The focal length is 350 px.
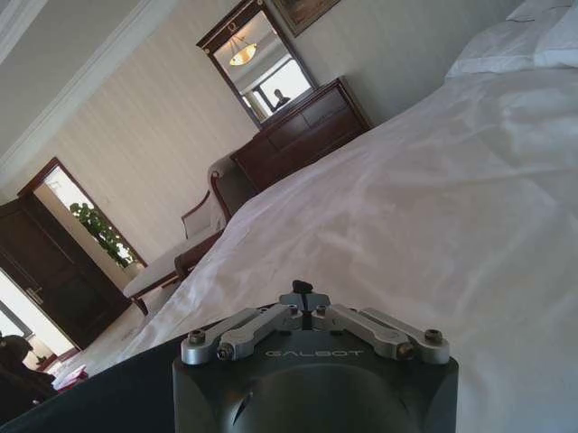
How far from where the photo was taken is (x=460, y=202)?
0.47m

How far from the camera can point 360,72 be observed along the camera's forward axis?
313.7 centimetres

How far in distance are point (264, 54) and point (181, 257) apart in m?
2.20

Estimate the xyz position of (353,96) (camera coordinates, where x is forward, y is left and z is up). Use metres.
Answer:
(3.115, -0.608, 1.098)

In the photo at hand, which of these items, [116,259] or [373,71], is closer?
[373,71]

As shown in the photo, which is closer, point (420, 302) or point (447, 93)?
point (420, 302)

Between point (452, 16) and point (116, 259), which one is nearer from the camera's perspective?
point (452, 16)

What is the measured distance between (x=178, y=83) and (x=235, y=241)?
9.861ft

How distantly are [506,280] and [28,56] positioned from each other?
377.7 cm

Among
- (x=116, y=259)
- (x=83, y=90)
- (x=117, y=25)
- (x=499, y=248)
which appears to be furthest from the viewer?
(x=116, y=259)

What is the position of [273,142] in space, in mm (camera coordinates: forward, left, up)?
(3088, 99, 674)

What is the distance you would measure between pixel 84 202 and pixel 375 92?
4014mm

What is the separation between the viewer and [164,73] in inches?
140.04

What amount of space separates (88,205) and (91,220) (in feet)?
1.24

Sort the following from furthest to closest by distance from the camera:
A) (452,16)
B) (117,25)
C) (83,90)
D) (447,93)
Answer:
(83,90)
(117,25)
(452,16)
(447,93)

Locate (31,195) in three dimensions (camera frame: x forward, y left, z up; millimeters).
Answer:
(4684, 3380, 335)

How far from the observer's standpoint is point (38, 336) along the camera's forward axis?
14.803 ft

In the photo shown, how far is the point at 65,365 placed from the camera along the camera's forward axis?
4264mm

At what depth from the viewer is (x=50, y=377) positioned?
3298 mm

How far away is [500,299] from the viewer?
12.18 inches

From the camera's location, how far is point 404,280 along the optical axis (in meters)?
0.42

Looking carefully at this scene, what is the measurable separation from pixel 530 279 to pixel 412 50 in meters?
3.18

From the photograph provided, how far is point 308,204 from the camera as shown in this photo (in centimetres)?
93.9
